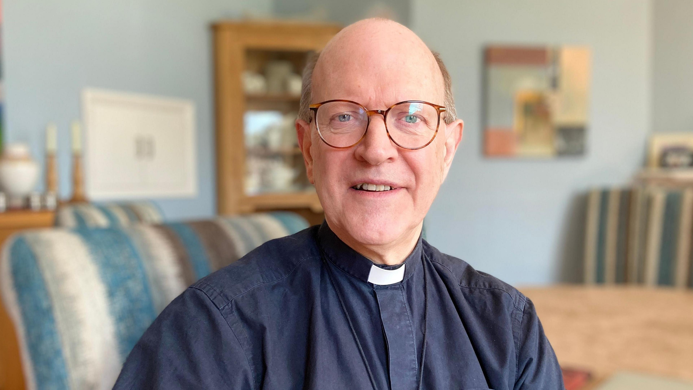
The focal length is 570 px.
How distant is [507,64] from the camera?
10.4 feet

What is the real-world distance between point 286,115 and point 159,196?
37.2 inches

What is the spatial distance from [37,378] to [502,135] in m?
2.77

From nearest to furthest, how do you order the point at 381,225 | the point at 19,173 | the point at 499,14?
the point at 381,225 < the point at 19,173 < the point at 499,14

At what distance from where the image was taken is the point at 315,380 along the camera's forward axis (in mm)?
632

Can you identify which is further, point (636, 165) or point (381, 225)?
point (636, 165)

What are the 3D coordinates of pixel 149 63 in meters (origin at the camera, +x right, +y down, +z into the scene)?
(-1.18, -0.79, 3.45)

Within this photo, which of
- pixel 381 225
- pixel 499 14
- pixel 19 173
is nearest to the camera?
pixel 381 225

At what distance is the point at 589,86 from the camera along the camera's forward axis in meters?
3.27

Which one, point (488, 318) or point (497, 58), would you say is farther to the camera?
point (497, 58)

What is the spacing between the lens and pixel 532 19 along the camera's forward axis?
318 centimetres

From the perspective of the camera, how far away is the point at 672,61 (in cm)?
325

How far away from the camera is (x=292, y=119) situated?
12.2ft

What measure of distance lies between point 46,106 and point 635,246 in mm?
3007

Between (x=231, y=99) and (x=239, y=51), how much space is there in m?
0.31

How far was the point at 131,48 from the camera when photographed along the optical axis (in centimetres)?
333

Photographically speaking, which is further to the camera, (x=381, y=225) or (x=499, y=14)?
(x=499, y=14)

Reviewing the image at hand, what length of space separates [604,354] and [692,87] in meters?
2.55

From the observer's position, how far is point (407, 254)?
71 cm

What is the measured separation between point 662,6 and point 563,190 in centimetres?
120

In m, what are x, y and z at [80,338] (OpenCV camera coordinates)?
(-0.40, 0.21, 0.86)

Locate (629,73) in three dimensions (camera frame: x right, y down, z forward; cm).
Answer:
(164, -71, 333)

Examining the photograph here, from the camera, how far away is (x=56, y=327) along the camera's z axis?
2.76 ft
